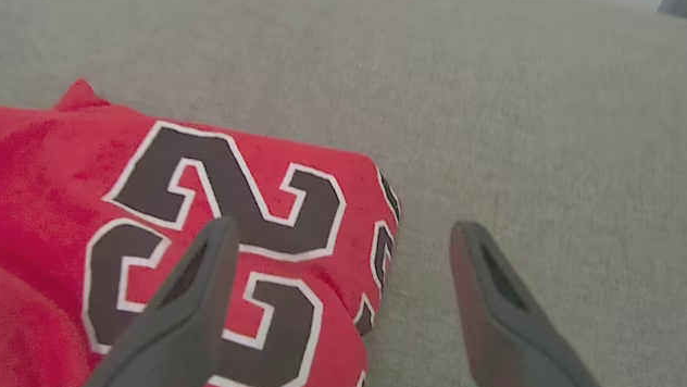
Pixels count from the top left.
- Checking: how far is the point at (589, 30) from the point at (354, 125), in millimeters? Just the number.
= 191
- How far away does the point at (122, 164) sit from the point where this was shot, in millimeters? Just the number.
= 196
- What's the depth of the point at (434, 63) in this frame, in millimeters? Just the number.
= 325
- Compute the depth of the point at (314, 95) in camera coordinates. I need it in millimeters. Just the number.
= 300
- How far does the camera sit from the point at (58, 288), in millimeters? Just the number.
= 171
